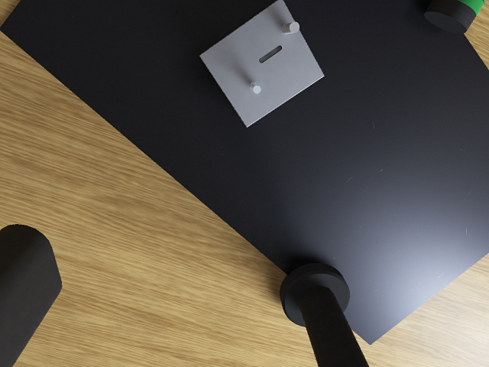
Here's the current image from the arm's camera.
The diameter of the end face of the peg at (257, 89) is 0.7 centimeters.
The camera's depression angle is 69°.
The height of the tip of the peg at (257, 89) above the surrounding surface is 3.2 centimeters.
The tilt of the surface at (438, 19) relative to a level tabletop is 90°.
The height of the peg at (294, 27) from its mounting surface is 3.9 centimeters.
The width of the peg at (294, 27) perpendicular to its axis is 0.9 centimeters.
